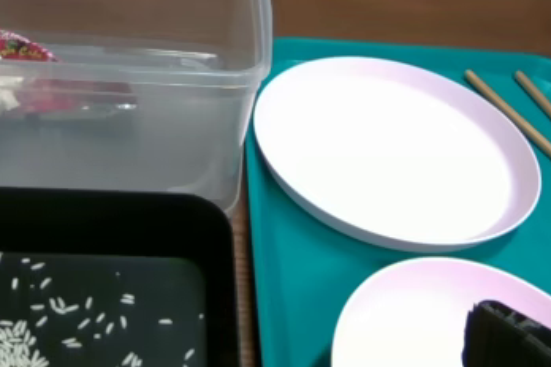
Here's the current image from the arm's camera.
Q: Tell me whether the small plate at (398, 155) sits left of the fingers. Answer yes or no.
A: no
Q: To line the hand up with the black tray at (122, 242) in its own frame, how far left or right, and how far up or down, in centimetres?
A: 5.2 cm to the left / 9.5 cm down
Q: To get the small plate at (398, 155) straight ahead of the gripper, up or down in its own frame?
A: down
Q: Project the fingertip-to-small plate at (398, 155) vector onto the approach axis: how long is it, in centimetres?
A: ~24.0 cm
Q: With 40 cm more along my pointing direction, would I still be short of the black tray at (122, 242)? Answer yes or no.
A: no
